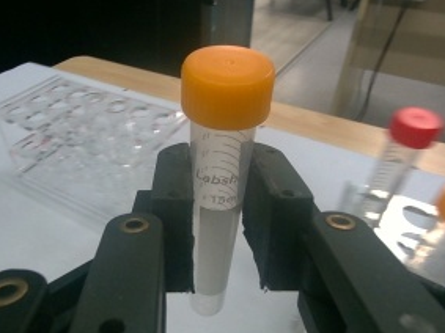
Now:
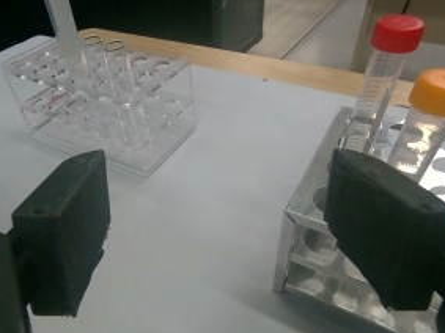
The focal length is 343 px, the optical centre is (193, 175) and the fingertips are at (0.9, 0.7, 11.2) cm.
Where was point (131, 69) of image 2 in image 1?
[130, 122]
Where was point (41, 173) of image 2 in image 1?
[29, 224]
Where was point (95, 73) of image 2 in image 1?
[92, 123]
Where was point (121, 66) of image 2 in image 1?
[120, 118]
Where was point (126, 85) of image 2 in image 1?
[126, 142]
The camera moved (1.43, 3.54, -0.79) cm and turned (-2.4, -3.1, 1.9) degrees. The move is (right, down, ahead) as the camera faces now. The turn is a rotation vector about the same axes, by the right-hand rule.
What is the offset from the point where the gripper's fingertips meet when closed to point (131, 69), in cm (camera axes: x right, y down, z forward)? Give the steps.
Same point in image 1: (130, 122)
Lens distortion: small
Corrected for the turn = (130, 122) rotated by (2.4, 3.1, -1.9) degrees = (147, 110)
Disparity in y = 110 − 69 = 41 px
Pixels from centre = 110 − 175 = -65 px
Depth = (focal length × move down − pixels from centre × move ahead) ÷ disparity = (343 × 3.54 − (-65) × (-0.79)) ÷ 41 = (1214.22 − 51.35) ÷ 41 = 1162.87 ÷ 41 = 28.4 cm
Right of the camera = (x − centre x) × depth ÷ focal length = (131 − 193) × 28.4 ÷ 343 = -5.1 cm
Down from the camera = (y − centre y) × depth ÷ focal length = (69 − 175) × 28.4 ÷ 343 = -8.8 cm
Offset = (right, down, depth) − fingertips = (-5.1, -8.8, 28.4) − (0.9, 0.7, 11.2) = (-6.0, -9.5, 17.2) cm
Between the fingers? no
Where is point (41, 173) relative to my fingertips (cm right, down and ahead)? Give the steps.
Same point in image 1: (29, 224)
Lens distortion: small
Corrected for the turn = (29, 224) rotated by (2.4, 3.1, -1.9) degrees = (53, 213)
Disparity in y = 213 − 173 = 40 px
Pixels from centre = 213 − 175 = 38 px
Depth = (focal length × move down − pixels from centre × move ahead) ÷ disparity = (343 × 3.54 − 38 × (-0.79)) ÷ 40 = (1214.22 − (-30.02)) ÷ 40 = 1244.24 ÷ 40 = 31.1 cm
Right of the camera = (x − centre x) × depth ÷ focal length = (41 − 193) × 31.1 ÷ 343 = -13.8 cm
Down from the camera = (y − centre y) × depth ÷ focal length = (173 − 175) × 31.1 ÷ 343 = -0.2 cm
Offset = (right, down, depth) − fingertips = (-13.8, -0.2, 31.1) − (0.9, 0.7, 11.2) = (-14.7, -0.9, 19.9) cm
Between the fingers? no
